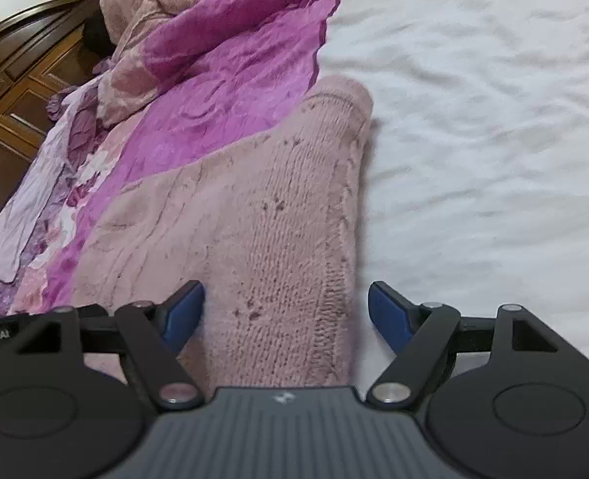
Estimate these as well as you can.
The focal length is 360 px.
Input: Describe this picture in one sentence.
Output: A black robot gripper is positioned over a soft, pale pink bundle of fabric lying on white and purple-pink cloth.
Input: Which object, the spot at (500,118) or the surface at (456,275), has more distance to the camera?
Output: The spot at (500,118)
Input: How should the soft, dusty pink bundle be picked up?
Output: Pinch a fold and lift gently.
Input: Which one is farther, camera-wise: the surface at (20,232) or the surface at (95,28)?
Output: The surface at (95,28)
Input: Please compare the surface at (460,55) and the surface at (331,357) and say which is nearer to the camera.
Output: The surface at (331,357)
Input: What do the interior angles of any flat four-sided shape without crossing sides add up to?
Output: They add up to 360 degrees.
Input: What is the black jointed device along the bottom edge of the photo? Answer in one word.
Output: Gripper
